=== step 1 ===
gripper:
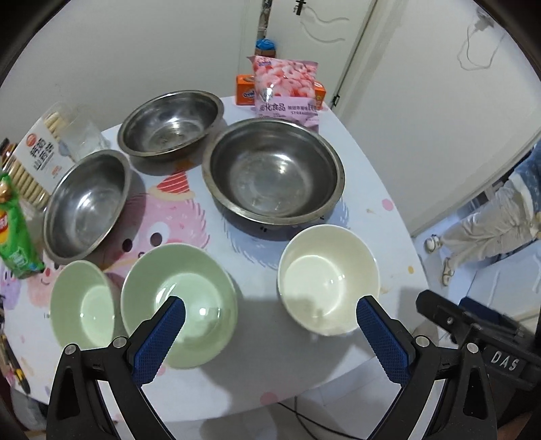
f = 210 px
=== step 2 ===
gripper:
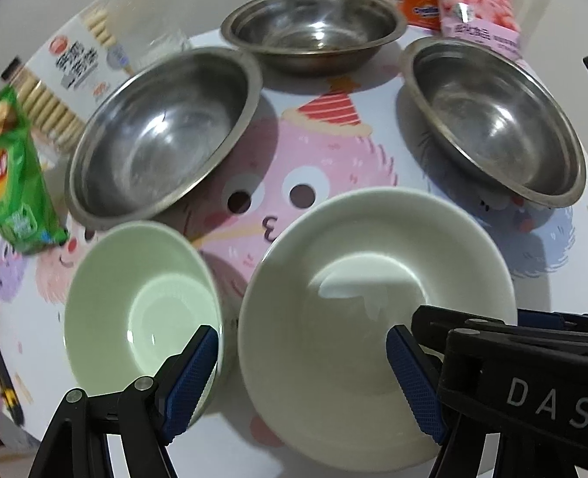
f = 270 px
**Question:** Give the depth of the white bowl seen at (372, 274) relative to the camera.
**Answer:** 0.14 meters

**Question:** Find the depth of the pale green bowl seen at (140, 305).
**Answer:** 0.17 meters

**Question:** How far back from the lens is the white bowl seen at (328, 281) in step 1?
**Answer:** 0.27 meters

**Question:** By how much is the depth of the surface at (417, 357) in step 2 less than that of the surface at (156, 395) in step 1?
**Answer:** 0.10 meters

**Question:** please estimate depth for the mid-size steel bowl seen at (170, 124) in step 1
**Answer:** 0.32 meters

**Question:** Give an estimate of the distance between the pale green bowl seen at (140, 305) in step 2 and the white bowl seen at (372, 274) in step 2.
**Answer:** 0.16 meters

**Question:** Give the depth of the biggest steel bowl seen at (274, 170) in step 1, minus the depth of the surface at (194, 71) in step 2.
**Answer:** 0.11 meters

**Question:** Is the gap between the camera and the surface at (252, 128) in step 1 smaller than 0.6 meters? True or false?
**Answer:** true

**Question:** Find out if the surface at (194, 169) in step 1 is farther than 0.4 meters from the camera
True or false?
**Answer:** false

